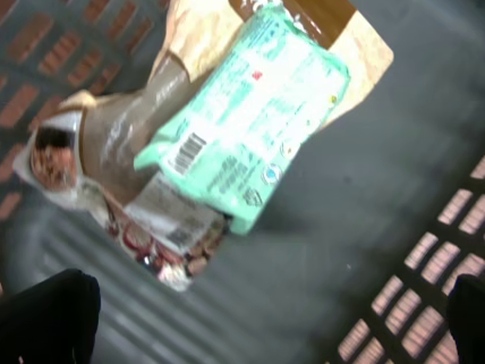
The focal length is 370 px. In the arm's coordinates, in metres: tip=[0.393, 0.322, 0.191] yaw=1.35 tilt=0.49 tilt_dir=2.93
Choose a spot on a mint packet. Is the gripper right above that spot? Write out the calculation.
Mint packet: pixel (223, 149)
Spot straight below the gripper: (267, 216)
Error right in the picture ≈ -0.025 m
Error up in the picture ≈ 0.045 m
Picture right, in the arm's axes = (cos(yaw), sin(yaw)) = (cos(1.35), sin(1.35)) = (0.219, 0.976)
Picture up, in the arm's axes = (-sin(yaw), cos(yaw)) = (-0.976, 0.219)
Move = error right · picture right + error up · picture up = -0.025 · (0.219, 0.976) + 0.045 · (-0.976, 0.219) = (-0.049, -0.015) m
Target = tip + move = (0.393, 0.322) + (-0.049, -0.015) = (0.344, 0.307) m
Distance to move = √((-0.049)² + (-0.015)²) = 0.051 m
Lined up (within 0.02 m)? 0.051 ≥ 0.02, so no
